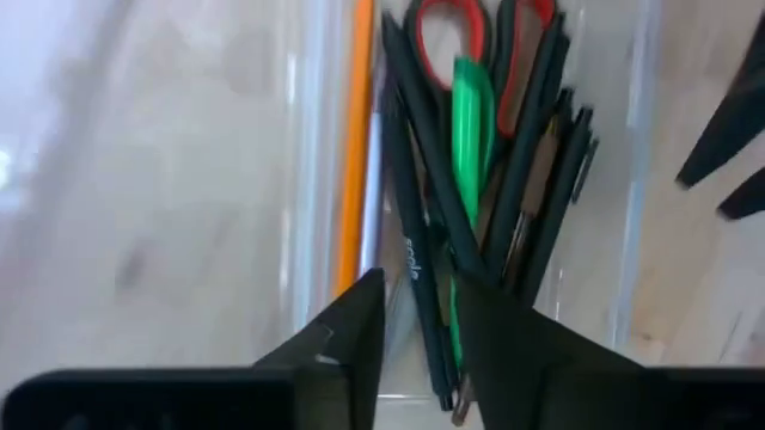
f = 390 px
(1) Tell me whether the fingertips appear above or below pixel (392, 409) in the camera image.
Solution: Above
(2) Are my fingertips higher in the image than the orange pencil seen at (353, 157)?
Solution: No
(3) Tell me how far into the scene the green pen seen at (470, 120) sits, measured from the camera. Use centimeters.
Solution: 15.5 centimeters
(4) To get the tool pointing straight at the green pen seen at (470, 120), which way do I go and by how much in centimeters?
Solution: Right: 2.3 centimeters, up: 4.0 centimeters
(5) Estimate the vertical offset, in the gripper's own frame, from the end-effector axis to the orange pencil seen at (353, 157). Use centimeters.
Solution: Up: 2.4 centimeters
